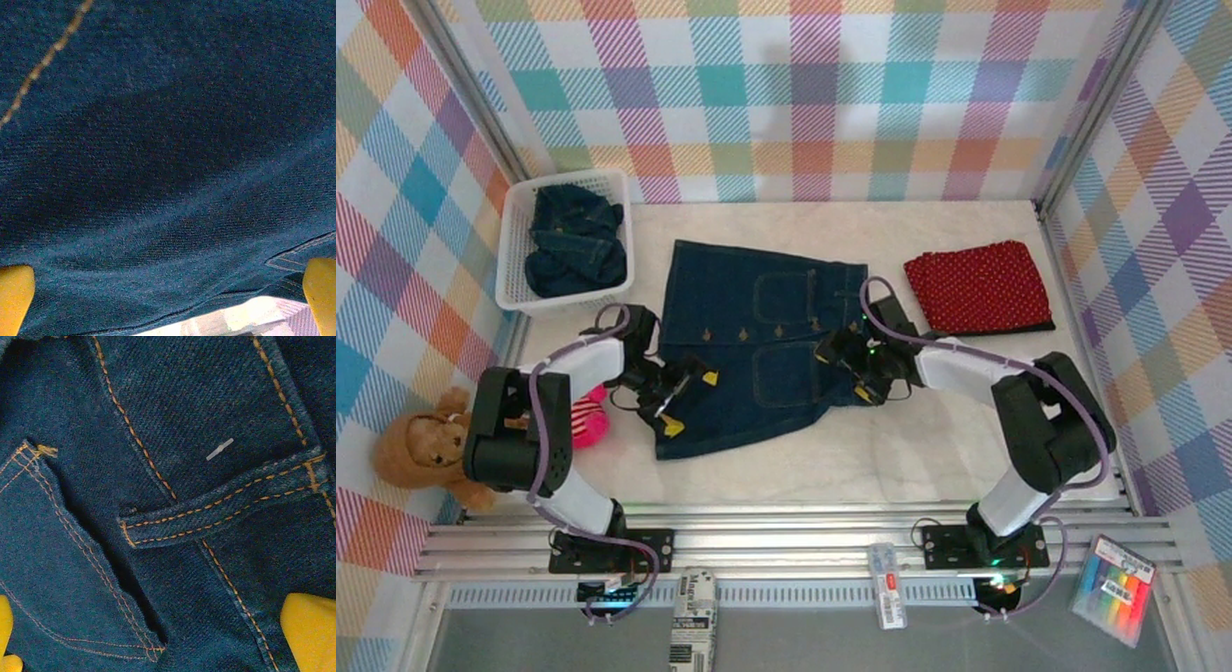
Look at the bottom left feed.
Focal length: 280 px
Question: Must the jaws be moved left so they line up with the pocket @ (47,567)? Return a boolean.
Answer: true

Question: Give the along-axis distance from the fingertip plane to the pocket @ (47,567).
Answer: 2.5in

